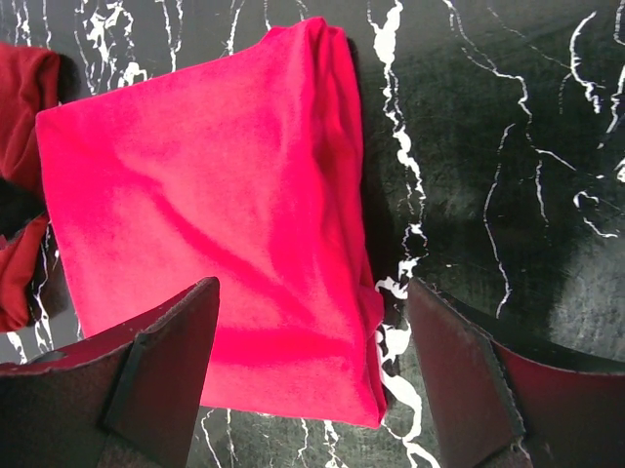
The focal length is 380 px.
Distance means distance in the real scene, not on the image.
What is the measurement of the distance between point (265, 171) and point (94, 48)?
0.208 metres

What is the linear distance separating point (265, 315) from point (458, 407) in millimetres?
131

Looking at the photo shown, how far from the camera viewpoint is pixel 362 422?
0.642 ft

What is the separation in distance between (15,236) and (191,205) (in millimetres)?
162

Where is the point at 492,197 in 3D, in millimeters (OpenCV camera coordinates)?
(82, -19, 177)

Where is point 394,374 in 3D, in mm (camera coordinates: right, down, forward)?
(42, 73, 205)

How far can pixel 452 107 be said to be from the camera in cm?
18.2

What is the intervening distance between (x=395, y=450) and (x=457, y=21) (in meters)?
0.222

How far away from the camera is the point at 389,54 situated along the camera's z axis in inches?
7.59

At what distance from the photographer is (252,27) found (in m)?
0.228

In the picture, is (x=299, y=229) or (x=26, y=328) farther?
(x=26, y=328)

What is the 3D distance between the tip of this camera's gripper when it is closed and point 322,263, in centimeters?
3.2

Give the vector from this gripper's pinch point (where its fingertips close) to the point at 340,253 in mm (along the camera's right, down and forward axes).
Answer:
(13, -12, 31)

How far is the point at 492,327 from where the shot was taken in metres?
0.094

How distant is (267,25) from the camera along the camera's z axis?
22.3cm

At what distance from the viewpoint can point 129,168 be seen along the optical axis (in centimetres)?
25.0

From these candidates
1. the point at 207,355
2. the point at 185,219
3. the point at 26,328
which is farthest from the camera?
the point at 26,328

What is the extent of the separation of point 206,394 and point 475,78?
8.82 inches

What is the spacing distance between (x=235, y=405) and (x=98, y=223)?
15.2cm

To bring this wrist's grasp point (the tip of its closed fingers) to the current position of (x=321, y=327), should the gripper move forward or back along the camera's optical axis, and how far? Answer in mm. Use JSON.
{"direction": "forward", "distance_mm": 46}

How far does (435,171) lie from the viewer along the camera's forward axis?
0.615ft

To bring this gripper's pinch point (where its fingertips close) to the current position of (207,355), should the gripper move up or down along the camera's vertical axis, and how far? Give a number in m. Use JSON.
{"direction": "down", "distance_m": 0.022}

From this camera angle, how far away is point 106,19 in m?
0.284

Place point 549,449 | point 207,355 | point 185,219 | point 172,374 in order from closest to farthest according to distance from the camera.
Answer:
1. point 549,449
2. point 172,374
3. point 207,355
4. point 185,219

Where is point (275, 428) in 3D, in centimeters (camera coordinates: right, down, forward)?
(-2.6, 12.2, 24.3)

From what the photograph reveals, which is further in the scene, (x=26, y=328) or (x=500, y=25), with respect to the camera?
(x=26, y=328)

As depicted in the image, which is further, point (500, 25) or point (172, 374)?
point (500, 25)
